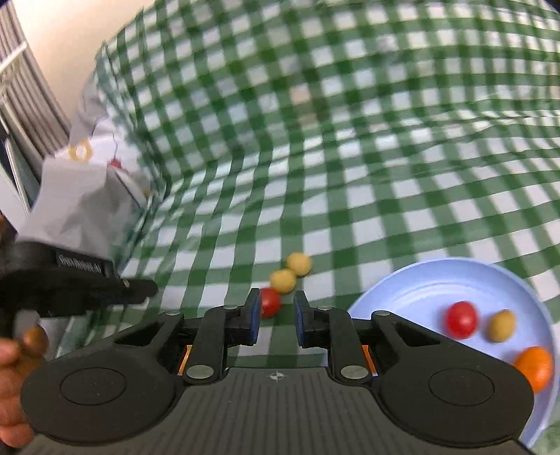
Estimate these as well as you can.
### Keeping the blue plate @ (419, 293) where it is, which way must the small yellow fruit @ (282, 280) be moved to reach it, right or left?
right

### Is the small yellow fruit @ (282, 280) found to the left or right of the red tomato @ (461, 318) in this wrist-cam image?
left

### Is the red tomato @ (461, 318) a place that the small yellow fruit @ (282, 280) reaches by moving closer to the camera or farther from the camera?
closer

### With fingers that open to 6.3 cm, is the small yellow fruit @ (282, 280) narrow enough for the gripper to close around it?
Yep.

